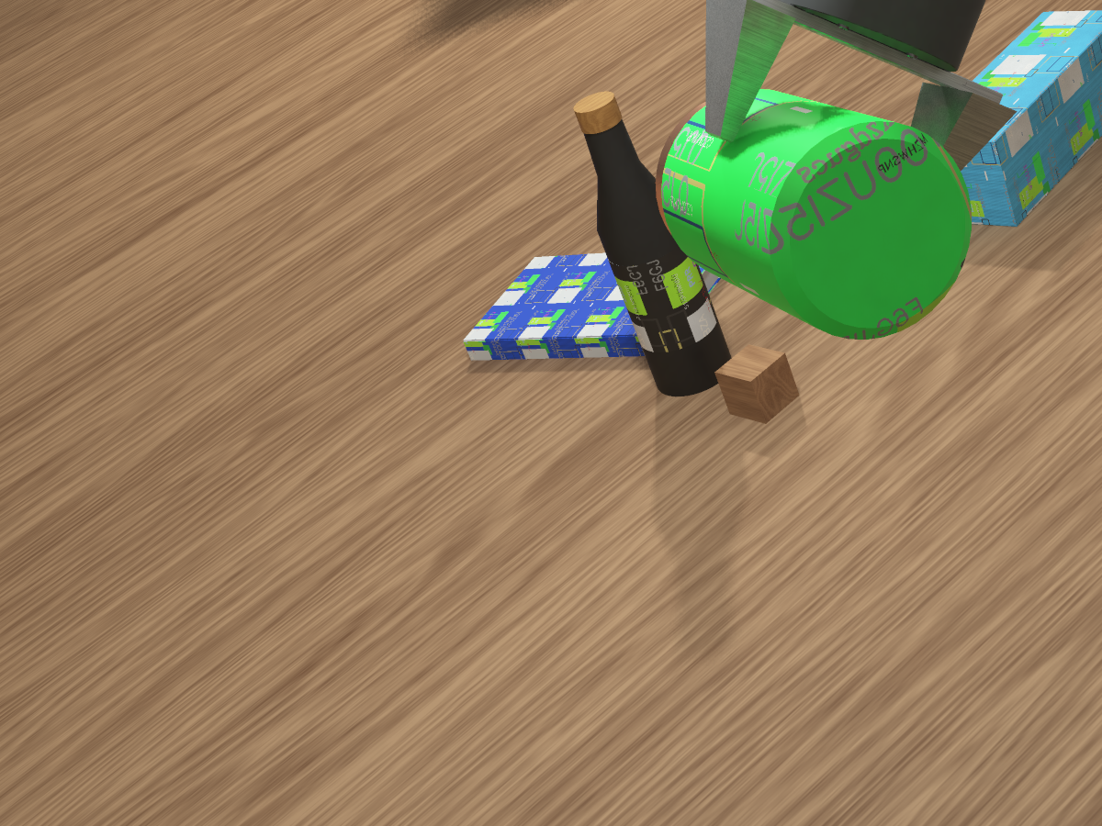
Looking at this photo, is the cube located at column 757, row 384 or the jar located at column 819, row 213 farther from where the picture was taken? cube
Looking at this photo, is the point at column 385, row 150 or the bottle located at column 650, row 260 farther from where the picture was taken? point at column 385, row 150
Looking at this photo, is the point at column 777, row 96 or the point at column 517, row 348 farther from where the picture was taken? point at column 517, row 348
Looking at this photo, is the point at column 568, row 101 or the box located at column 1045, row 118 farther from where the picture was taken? point at column 568, row 101
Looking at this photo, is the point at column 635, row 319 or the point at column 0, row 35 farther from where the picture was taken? point at column 0, row 35
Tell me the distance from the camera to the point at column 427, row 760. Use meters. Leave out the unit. 1.22
